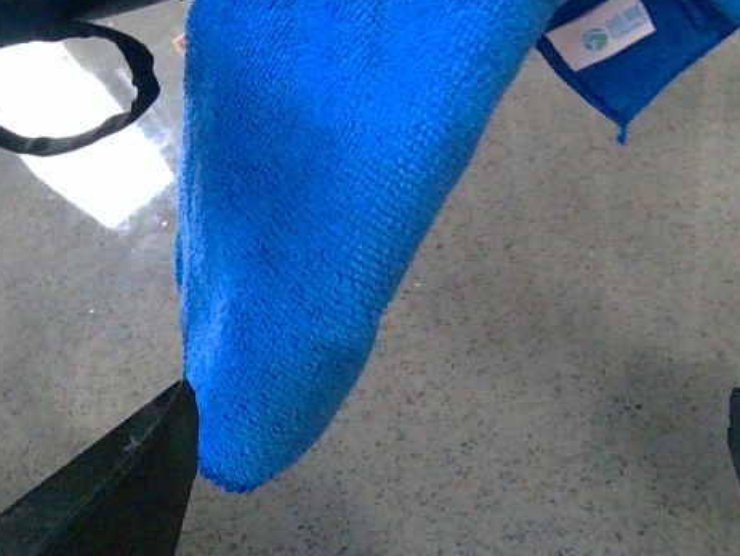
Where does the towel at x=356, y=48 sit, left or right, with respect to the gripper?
Left
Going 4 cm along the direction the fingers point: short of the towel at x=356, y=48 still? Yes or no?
Yes
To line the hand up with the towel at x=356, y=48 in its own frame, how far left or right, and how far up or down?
Left: 1.8 cm, up: 3.9 cm
